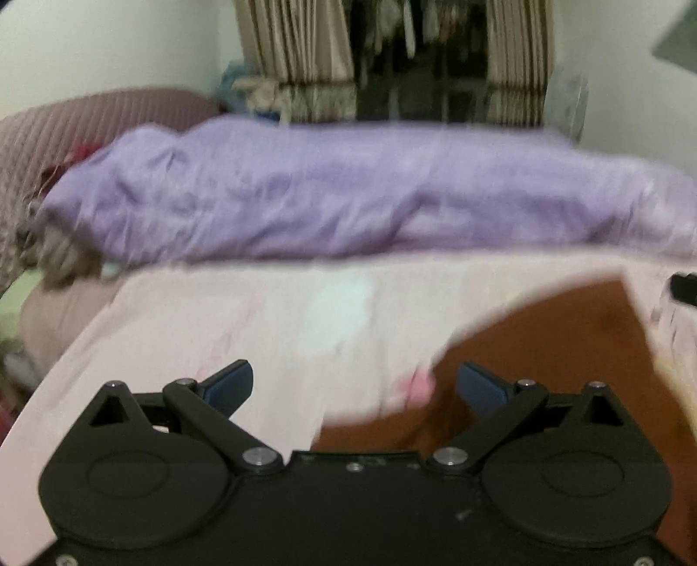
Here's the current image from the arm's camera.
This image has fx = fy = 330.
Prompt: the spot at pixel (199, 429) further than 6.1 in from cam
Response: No

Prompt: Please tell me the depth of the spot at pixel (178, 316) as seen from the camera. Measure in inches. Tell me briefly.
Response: Measured from the camera, the spot at pixel (178, 316) is 15.7 in away.

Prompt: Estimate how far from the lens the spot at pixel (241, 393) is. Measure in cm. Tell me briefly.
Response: Relative to the camera, the spot at pixel (241, 393) sits at a depth of 12.3 cm.

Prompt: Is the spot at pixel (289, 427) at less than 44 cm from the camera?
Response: Yes

